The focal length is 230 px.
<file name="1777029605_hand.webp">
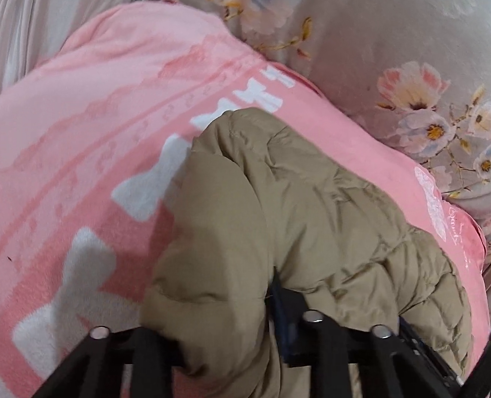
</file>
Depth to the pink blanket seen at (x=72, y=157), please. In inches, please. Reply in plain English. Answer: I'd say 7.3 inches.
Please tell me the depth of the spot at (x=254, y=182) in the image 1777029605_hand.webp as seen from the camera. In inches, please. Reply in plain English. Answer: Around 6.7 inches.
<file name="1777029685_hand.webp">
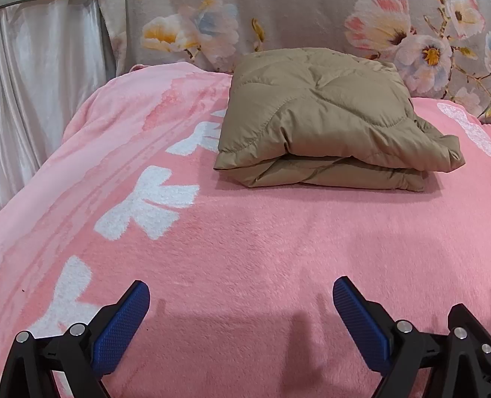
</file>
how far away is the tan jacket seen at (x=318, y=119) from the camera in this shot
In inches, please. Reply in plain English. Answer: Estimated at 6.8 inches.
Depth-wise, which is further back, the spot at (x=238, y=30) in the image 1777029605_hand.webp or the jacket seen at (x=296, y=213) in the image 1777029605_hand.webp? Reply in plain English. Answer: The spot at (x=238, y=30) in the image 1777029605_hand.webp lies farther out.
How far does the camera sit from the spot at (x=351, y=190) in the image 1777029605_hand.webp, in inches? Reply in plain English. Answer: Roughly 9.0 inches from the viewpoint.
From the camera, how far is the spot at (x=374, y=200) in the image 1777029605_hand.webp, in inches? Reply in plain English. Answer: Around 9.1 inches.
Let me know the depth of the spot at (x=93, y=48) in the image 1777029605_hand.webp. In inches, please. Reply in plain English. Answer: 11.3 inches.
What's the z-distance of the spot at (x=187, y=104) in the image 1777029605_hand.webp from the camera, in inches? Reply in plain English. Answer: Roughly 12.4 inches.
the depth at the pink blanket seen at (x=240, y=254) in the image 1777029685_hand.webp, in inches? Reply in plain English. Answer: 6.5 inches, roughly.
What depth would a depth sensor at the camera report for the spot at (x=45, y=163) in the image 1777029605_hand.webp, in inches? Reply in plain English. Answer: The camera is 6.6 inches from the spot at (x=45, y=163) in the image 1777029605_hand.webp.
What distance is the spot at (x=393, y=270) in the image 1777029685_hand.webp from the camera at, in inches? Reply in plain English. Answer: 5.4 inches or so.
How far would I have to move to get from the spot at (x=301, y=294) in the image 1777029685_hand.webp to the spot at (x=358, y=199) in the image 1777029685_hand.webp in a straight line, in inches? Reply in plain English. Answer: Somewhere around 4.5 inches.
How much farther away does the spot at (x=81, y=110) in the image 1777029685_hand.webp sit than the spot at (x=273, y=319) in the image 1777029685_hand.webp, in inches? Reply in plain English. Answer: 13.2 inches.
